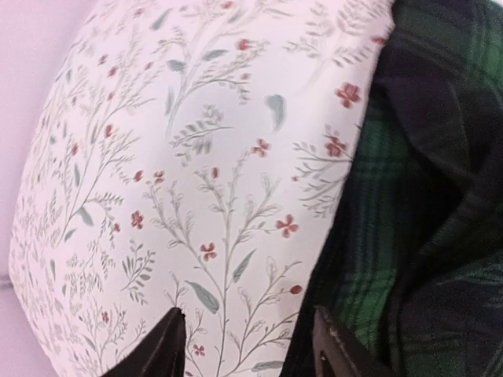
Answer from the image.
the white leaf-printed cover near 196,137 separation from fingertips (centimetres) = 14.5
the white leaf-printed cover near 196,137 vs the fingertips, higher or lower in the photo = higher
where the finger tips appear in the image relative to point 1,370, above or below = above
